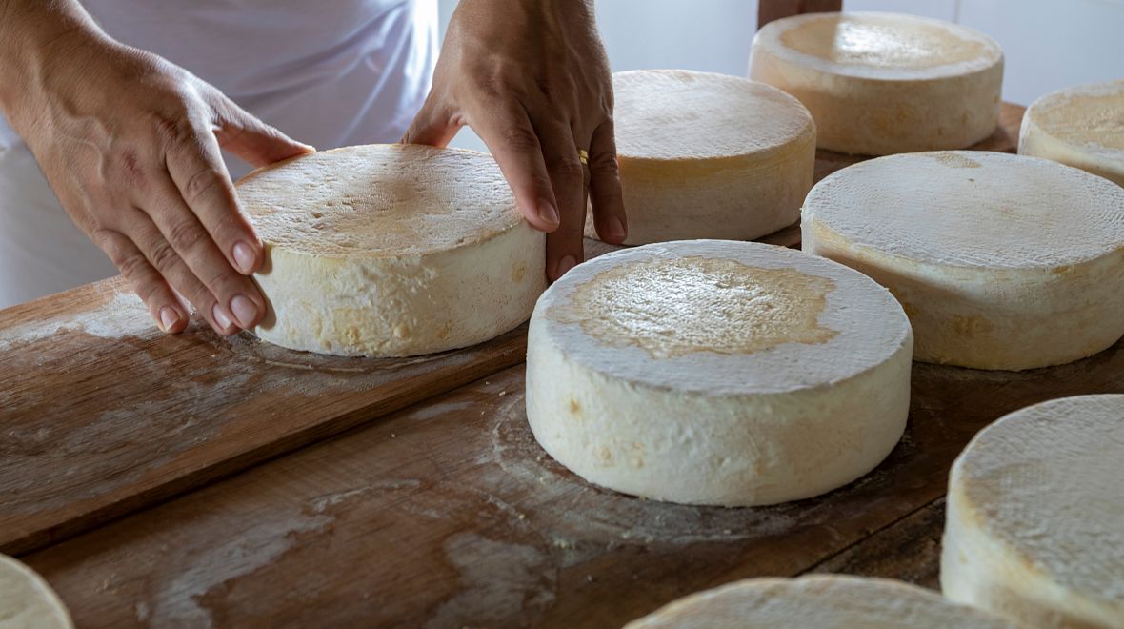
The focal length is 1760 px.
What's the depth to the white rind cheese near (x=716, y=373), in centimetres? 73.9 centimetres
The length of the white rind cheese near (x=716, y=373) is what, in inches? 6.4 inches
